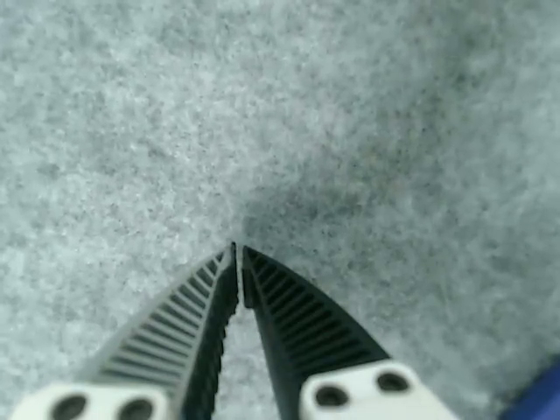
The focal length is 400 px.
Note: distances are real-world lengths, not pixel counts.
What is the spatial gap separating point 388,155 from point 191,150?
0.056 meters

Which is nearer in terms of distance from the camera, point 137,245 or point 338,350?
point 338,350

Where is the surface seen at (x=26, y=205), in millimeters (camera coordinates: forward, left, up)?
(119, 73, 0)

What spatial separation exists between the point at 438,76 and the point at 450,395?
0.100 meters

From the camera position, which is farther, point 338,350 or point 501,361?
point 501,361

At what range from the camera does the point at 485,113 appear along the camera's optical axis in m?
0.110

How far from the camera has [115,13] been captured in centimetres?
10.6

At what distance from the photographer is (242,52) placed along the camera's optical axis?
0.107 meters

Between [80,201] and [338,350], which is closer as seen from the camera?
[338,350]

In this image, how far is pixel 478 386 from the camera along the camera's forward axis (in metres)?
0.130

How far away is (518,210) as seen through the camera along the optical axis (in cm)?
11.6

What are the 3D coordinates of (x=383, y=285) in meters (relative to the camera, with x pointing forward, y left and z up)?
(0.122, -0.034, -0.024)

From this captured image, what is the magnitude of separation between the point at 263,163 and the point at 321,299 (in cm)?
4.1

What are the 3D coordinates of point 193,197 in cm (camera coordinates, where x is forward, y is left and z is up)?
(11.7, 2.3, 0.3)

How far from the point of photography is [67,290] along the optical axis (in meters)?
0.124

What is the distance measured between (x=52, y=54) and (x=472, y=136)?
0.387 feet

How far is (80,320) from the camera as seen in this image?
4.94 inches

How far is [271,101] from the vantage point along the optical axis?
11.0 cm

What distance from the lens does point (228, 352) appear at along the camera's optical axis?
0.127 m

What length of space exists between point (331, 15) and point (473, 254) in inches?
3.15
